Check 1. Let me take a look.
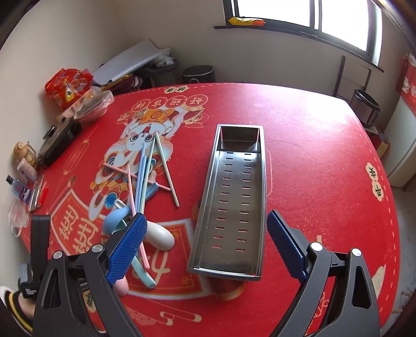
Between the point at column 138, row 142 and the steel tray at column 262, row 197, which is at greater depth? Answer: the point at column 138, row 142
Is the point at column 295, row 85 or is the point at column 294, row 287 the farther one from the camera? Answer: the point at column 295, row 85
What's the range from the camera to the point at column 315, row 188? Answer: 10 inches
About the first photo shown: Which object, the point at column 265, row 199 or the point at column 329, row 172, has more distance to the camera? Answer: the point at column 329, row 172
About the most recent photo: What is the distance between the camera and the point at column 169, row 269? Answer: 8 inches
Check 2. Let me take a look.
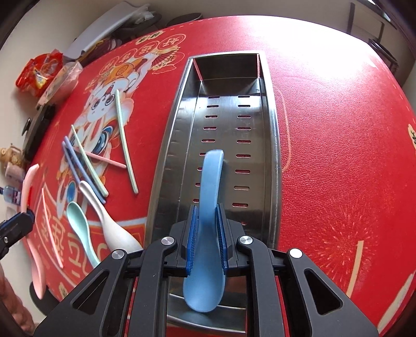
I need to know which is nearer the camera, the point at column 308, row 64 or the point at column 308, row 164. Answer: the point at column 308, row 164
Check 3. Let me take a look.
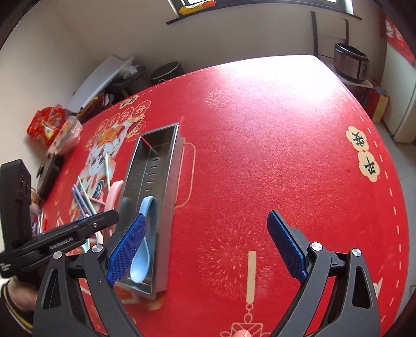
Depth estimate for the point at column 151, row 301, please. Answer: 7 inches
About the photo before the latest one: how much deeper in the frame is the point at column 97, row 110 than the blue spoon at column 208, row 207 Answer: 5 inches
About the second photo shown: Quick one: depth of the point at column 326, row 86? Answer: 6 inches
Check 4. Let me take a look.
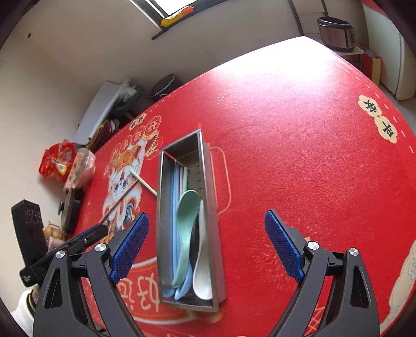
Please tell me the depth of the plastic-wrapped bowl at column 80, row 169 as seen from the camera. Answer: 24 inches
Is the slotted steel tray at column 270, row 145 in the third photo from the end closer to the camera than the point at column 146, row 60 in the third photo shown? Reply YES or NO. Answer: YES
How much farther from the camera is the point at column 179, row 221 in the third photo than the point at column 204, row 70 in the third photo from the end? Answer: 2 inches
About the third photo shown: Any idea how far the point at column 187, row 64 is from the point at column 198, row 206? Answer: 47 inches
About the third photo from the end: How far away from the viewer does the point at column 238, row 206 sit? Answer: 6 inches
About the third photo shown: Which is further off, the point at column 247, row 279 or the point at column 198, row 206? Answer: the point at column 198, row 206
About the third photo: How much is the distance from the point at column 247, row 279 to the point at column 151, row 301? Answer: 6 inches
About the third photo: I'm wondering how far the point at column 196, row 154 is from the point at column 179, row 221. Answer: 5 inches
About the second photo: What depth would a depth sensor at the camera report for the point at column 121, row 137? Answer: 8 inches
